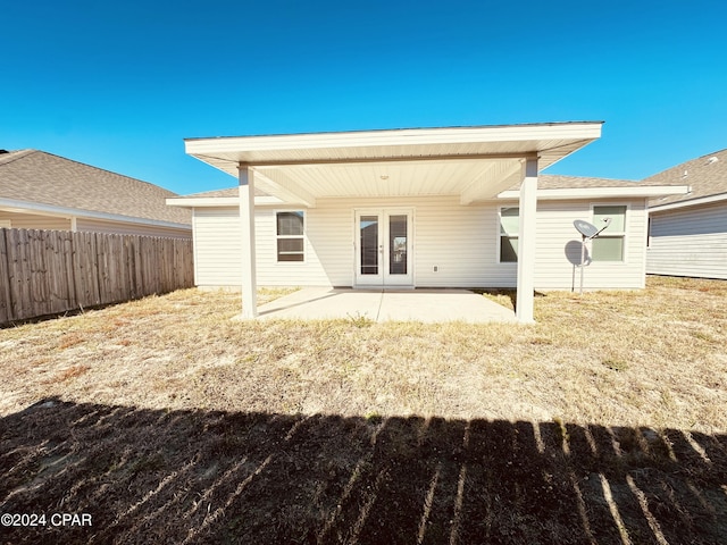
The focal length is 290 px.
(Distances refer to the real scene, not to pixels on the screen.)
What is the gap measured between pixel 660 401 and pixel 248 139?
17.9ft

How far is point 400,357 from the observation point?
3.25 m

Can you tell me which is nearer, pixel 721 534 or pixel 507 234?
pixel 721 534

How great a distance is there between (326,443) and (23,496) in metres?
1.53

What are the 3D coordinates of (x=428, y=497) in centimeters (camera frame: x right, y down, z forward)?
(33, 113, 144)

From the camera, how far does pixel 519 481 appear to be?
154 centimetres

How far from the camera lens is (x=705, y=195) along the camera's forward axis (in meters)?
9.27

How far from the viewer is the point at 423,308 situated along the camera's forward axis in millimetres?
5621

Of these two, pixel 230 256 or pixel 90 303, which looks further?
pixel 230 256

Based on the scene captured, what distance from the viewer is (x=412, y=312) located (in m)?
5.23

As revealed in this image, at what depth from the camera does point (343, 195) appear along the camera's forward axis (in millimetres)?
7992

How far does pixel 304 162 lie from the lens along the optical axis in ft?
15.8

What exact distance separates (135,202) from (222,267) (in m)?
5.83

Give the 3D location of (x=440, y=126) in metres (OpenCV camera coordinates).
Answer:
(1.07, -2.03, 4.01)

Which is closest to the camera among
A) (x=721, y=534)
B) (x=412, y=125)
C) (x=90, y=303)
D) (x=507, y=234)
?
(x=721, y=534)

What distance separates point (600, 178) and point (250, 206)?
9.74 metres

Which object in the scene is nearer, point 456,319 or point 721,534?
point 721,534

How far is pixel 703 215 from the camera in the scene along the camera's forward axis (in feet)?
31.9

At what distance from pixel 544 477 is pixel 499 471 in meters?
0.23

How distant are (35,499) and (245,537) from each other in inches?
44.8

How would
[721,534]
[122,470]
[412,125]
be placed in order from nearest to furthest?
[721,534]
[122,470]
[412,125]

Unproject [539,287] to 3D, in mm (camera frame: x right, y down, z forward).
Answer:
(4942, 432, 8125)

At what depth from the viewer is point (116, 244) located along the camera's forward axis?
685cm
